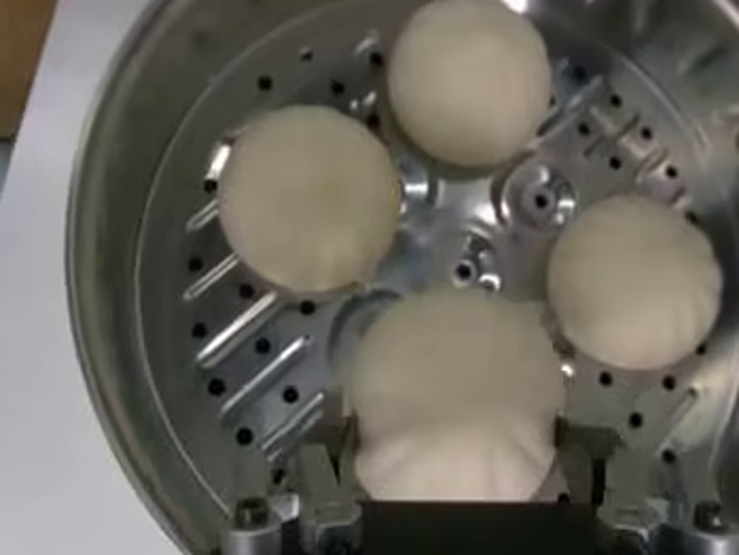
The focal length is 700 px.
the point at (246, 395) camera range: 30.6 cm.
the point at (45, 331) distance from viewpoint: 44.3 cm.
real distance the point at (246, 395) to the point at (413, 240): 10.1 cm.
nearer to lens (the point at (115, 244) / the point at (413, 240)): The point at (115, 244).
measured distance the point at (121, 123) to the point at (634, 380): 23.7 cm.
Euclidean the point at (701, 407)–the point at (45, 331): 37.3 cm.
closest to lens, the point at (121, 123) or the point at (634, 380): The point at (121, 123).
